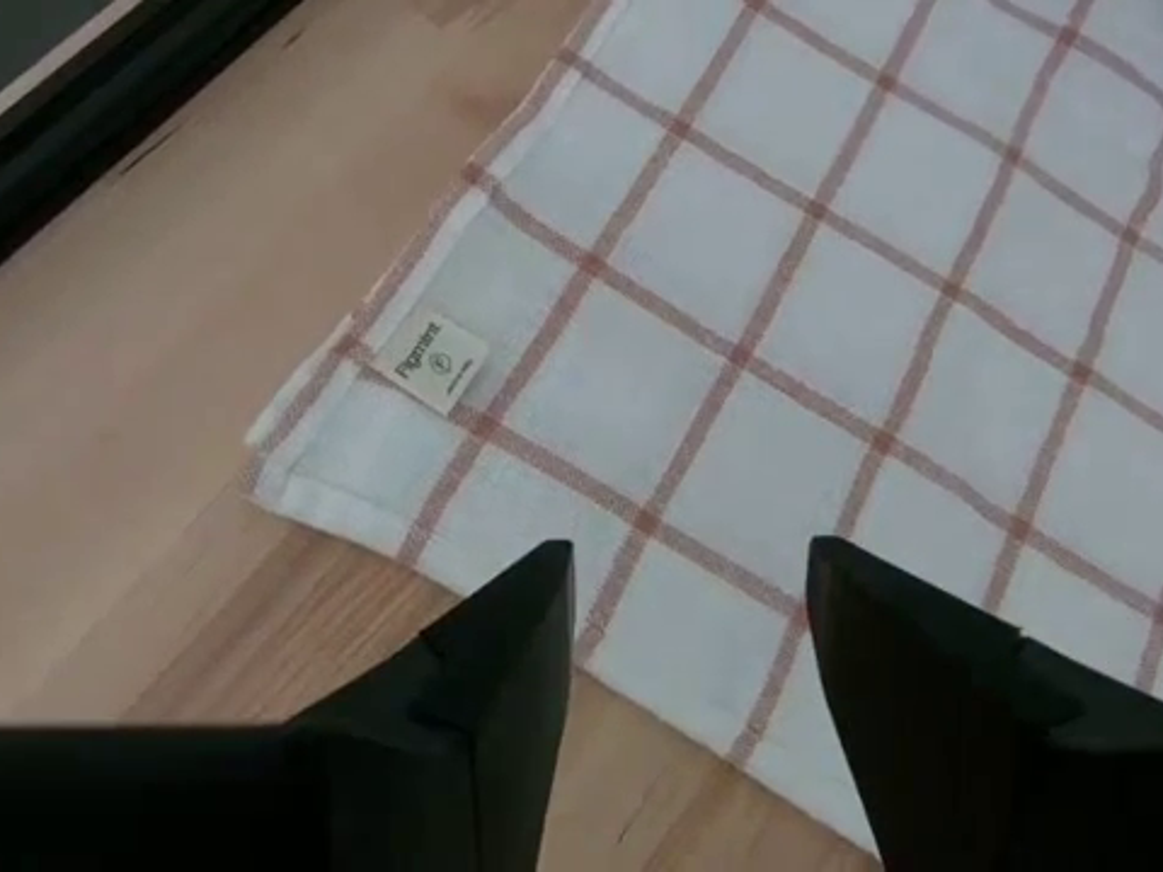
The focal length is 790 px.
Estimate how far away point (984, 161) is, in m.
0.30
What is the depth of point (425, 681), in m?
0.06
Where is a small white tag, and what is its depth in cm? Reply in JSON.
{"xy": [432, 354], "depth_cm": 25.6}
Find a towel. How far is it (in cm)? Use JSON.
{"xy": [904, 274], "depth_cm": 28.5}
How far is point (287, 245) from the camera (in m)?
0.26
